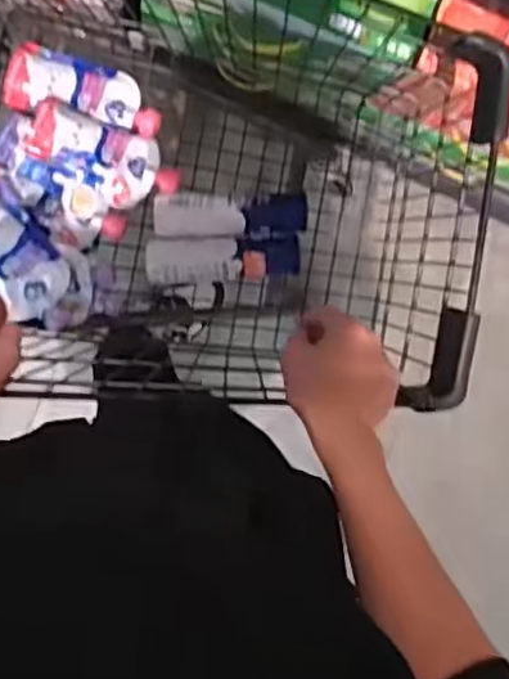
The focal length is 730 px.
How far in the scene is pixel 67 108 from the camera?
0.798 m

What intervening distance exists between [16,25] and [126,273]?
12.95 inches

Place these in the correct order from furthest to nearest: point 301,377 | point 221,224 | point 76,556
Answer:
point 221,224 → point 301,377 → point 76,556

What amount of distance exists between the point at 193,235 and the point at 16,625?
442 millimetres

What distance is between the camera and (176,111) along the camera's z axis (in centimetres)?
121.6

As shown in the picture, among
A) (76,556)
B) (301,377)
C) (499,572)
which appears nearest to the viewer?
(76,556)

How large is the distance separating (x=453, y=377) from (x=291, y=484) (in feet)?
0.584

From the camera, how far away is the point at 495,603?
5.033ft

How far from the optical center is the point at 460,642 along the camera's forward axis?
1.450 feet

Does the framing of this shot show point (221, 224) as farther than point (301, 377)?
Yes

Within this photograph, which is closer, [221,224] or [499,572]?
[221,224]

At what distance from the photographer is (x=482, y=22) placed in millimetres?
817

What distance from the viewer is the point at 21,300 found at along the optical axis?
0.816 m

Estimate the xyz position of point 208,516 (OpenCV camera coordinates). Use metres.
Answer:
(-0.032, 0.114, 0.517)

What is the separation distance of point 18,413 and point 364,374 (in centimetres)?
24.8

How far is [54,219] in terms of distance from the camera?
833 millimetres

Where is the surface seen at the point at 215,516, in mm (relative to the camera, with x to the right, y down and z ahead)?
(-27, 114, 517)

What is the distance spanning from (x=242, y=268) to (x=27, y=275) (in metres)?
0.240

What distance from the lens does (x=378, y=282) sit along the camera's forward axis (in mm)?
851

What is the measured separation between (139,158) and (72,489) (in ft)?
1.449

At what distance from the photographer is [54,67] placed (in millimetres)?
803

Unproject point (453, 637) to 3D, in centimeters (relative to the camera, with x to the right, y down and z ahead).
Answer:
(10.9, 16.0, 44.4)

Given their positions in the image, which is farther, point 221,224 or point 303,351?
point 221,224
